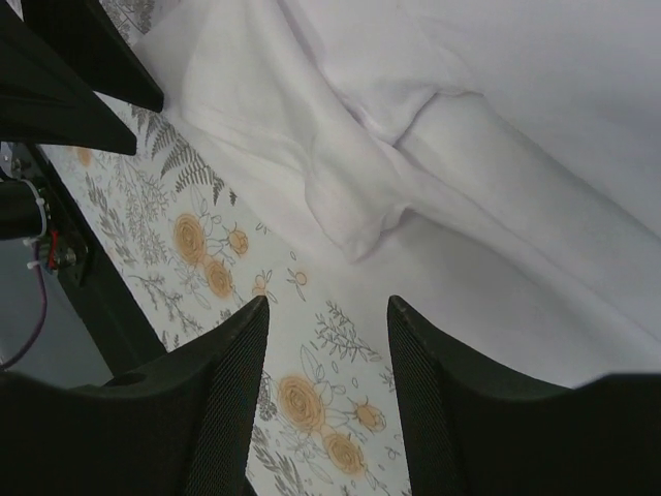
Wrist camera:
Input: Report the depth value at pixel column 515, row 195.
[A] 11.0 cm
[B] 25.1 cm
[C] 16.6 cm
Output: [C] 16.6 cm
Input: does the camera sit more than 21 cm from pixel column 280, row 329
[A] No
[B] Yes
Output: [B] Yes
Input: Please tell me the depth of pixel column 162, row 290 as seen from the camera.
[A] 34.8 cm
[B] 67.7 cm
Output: [A] 34.8 cm
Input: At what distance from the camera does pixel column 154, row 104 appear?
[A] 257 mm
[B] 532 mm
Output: [A] 257 mm
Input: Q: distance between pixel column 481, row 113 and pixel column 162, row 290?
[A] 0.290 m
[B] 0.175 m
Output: [A] 0.290 m
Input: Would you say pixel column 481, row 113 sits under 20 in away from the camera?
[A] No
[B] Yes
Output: [B] Yes
